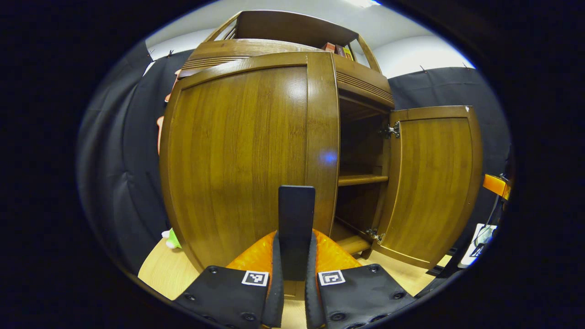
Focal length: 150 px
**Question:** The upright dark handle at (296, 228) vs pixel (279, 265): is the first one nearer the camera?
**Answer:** No

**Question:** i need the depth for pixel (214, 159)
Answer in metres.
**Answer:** 0.177 metres

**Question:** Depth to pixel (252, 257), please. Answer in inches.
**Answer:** 3.3 inches

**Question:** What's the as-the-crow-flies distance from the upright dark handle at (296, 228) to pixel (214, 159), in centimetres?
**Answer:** 14.3 centimetres

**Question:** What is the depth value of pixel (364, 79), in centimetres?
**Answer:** 30.8 centimetres

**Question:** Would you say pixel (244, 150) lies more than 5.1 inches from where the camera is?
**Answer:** Yes

